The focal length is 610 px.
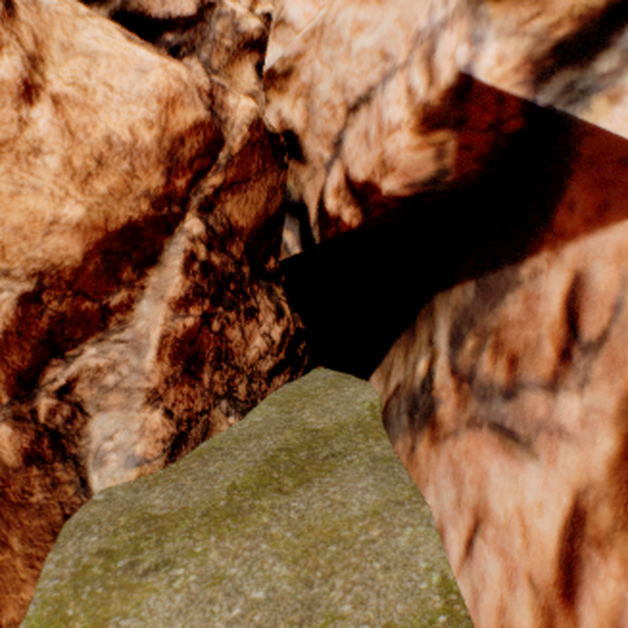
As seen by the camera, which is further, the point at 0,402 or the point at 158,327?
the point at 158,327

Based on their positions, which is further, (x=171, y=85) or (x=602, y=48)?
(x=171, y=85)

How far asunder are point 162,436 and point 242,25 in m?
6.08

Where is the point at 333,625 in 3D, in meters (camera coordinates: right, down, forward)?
(0.17, 3.05, 5.79)

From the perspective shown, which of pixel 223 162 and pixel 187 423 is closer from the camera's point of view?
pixel 223 162

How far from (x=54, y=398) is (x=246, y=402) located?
11.3ft

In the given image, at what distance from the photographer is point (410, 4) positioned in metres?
6.69

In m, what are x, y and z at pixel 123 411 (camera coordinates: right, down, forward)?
(-2.70, 1.40, 8.39)

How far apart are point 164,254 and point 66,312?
147 cm

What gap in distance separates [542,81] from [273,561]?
5.25 meters

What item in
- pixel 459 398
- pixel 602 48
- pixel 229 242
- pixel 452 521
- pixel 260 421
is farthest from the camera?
pixel 260 421

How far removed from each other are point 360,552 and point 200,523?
2017 mm

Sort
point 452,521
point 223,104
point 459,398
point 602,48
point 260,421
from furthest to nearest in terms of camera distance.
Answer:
point 260,421
point 223,104
point 459,398
point 452,521
point 602,48

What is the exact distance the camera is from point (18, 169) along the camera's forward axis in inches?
260

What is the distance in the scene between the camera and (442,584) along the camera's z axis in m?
6.10

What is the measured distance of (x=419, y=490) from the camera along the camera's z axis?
754 centimetres

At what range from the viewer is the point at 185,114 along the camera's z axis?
748 centimetres

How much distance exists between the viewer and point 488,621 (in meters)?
5.43

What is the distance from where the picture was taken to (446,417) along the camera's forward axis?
7246 millimetres

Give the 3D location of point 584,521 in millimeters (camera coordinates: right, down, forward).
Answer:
(1945, 1523, 4527)

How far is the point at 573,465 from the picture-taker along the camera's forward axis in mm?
4782

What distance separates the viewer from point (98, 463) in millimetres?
8310

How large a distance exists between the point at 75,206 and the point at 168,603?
4.53 m
